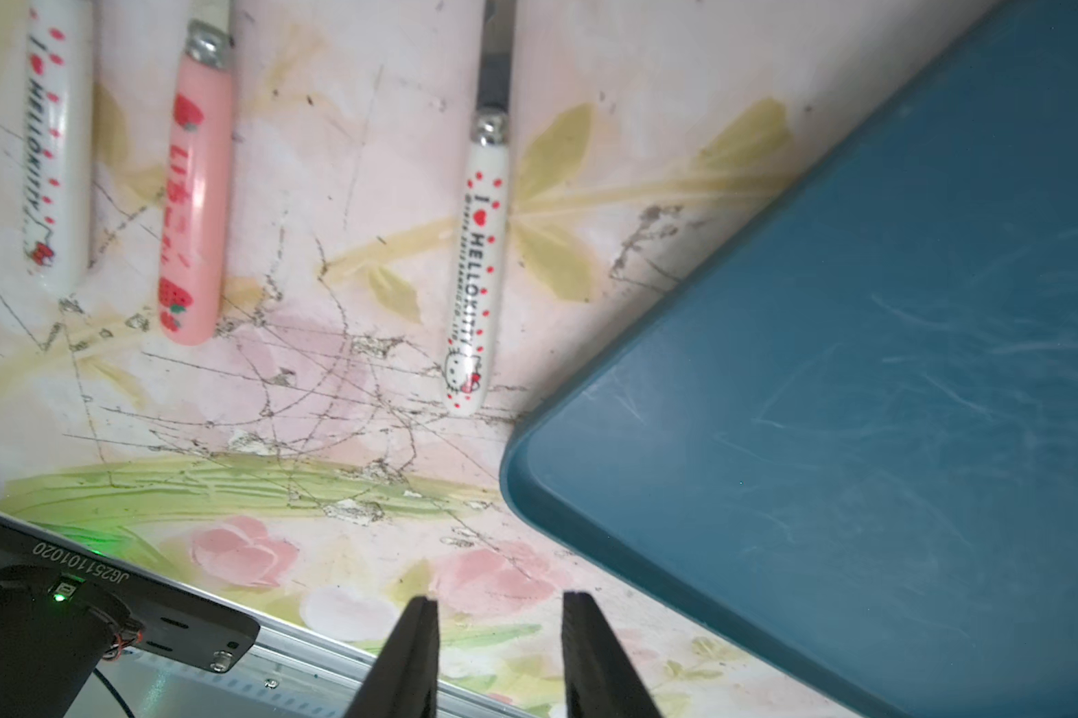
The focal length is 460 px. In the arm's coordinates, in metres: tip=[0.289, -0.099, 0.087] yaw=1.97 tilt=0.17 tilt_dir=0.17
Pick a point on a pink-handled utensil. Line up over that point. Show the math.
Pink-handled utensil: at (200, 154)
Going straight down, the gripper lands at: (511, 381)
Gap right in the image ≈ -0.073 m
Gap up in the image ≈ 0.070 m
Image right, in the arm's axes = (cos(yaw), sin(yaw)) = (cos(1.97), sin(1.97)) = (-0.389, 0.921)
Image up, in the arm's axes = (-sin(yaw), cos(yaw)) = (-0.921, -0.389)
Move = gap right × image right + gap up × image up = -0.073 × (-0.389, 0.921) + 0.070 × (-0.921, -0.389) = (-0.036, -0.094) m
Goal = tip + move = (0.289, -0.099) + (-0.036, -0.094) = (0.253, -0.193) m
Distance to move = √((-0.036)² + (-0.094)²) = 0.101 m
Lined up to begin with (within 0.02 m)? 0.101 ≥ 0.02, so no
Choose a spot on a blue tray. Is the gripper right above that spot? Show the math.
Blue tray: at (859, 454)
Going straight down, the gripper lands at: (511, 381)
Gap right in the image ≈ 0.117 m
Gap up in the image ≈ -0.019 m
Image right, in the arm's axes = (cos(yaw), sin(yaw)) = (cos(1.97), sin(1.97)) = (-0.389, 0.921)
Image up, in the arm's axes = (-sin(yaw), cos(yaw)) = (-0.921, -0.389)
Move = gap right × image right + gap up × image up = 0.117 × (-0.389, 0.921) + (-0.019) × (-0.921, -0.389) = (-0.028, 0.115) m
Goal = tip + move = (0.289, -0.099) + (-0.028, 0.115) = (0.261, 0.016) m
Distance to move = √((-0.028)² + 0.115²) = 0.118 m
Lined up (within 0.02 m)? 0.118 ≥ 0.02, so no
